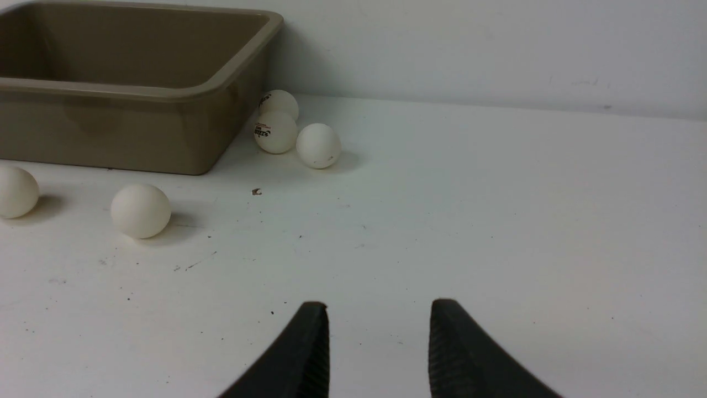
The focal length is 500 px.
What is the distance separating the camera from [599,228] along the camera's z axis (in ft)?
1.263

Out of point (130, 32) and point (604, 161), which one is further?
point (130, 32)

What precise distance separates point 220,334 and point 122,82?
40.3cm

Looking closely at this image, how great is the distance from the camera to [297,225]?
38.5 centimetres

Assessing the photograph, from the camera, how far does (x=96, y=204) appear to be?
0.405 metres

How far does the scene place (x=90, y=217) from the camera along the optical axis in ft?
1.285

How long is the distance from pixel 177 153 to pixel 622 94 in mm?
463

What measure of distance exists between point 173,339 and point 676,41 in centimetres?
54.0

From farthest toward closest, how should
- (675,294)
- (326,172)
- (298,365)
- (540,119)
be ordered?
1. (540,119)
2. (326,172)
3. (675,294)
4. (298,365)

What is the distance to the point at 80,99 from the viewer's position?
0.376 metres

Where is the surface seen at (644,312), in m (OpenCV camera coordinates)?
(0.176, 0.065, 0.315)

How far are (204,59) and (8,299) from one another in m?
0.322

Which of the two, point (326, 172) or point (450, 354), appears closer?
point (450, 354)

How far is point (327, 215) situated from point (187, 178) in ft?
0.443

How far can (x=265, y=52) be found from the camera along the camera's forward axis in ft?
1.723

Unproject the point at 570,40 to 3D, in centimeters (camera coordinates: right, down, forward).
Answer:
(21.4, -17.4, 52.3)

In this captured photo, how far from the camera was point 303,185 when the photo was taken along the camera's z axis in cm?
43.0

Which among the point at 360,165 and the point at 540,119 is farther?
the point at 540,119

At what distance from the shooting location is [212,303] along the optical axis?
1.051 feet

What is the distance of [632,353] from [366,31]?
0.403 m

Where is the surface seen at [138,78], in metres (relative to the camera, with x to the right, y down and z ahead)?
(-0.257, -0.148, 0.573)

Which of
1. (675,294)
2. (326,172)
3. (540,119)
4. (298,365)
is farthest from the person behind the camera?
(540,119)

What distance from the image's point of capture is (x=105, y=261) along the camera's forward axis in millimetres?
352
